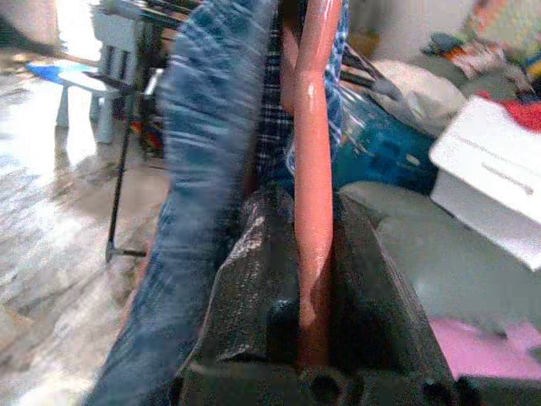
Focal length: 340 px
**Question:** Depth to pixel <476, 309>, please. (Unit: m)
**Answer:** 0.739 m

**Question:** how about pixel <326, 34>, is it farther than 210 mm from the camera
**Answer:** no

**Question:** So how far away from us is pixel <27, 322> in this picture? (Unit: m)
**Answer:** 0.873 m

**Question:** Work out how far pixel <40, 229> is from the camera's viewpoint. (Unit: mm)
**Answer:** 1142 mm

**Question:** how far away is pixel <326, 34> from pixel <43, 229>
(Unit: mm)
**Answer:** 1329 mm

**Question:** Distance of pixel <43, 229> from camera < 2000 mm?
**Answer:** yes

